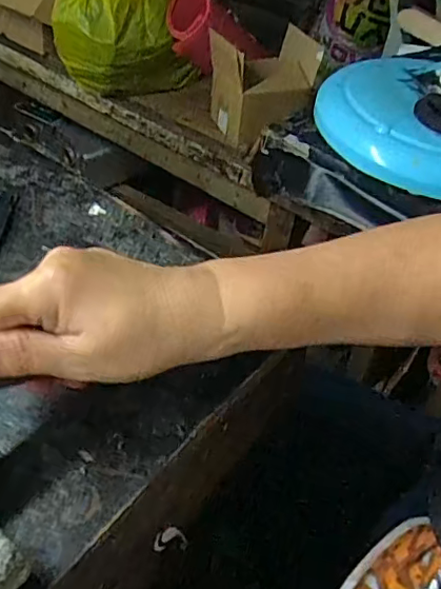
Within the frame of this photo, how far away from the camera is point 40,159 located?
19.11 inches

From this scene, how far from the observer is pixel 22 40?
127.0 centimetres

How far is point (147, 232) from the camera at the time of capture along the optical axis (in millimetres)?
425

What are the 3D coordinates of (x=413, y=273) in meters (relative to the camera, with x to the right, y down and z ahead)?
(0.101, -0.011, 0.305)

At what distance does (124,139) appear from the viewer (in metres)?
1.17

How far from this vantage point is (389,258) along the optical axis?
1.015ft

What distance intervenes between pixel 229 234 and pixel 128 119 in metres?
0.33

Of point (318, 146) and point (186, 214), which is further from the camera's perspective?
point (186, 214)

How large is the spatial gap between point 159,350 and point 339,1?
200.1cm

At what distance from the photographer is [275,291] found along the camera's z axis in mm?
297

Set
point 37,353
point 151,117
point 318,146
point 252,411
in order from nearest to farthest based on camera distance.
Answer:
point 37,353 → point 252,411 → point 318,146 → point 151,117

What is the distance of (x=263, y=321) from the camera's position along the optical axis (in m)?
0.29

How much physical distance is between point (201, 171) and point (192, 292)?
2.687 ft

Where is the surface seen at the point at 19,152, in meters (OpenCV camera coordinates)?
(-0.169, -0.120, 0.491)

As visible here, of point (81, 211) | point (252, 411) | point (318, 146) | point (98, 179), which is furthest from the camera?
point (98, 179)

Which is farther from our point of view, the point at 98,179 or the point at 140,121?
the point at 98,179

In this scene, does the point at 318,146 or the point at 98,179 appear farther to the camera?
the point at 98,179

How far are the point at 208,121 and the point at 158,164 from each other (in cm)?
12.9

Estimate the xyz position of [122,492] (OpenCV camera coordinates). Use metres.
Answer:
(-0.047, 0.095, 0.290)

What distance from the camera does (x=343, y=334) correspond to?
0.32 m

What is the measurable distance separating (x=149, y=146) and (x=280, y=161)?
19.01 inches

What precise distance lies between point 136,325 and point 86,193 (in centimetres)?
22.0

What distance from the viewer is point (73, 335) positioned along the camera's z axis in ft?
0.86
